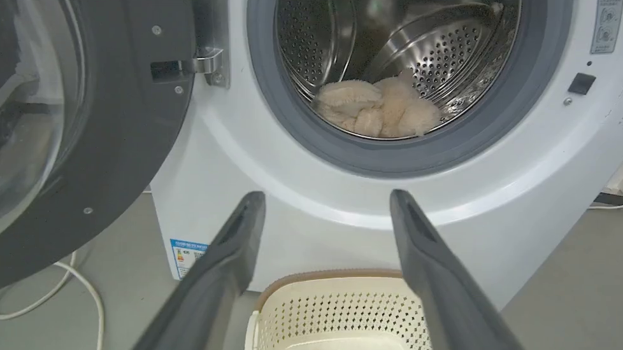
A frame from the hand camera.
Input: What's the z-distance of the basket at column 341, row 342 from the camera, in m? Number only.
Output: 0.547
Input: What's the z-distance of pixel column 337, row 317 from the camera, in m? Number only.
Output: 0.537
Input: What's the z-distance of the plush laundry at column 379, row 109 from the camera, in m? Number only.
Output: 0.523
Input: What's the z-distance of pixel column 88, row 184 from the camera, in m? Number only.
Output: 0.326
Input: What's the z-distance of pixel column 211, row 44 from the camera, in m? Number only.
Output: 0.372
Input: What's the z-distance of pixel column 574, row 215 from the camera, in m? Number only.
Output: 0.412
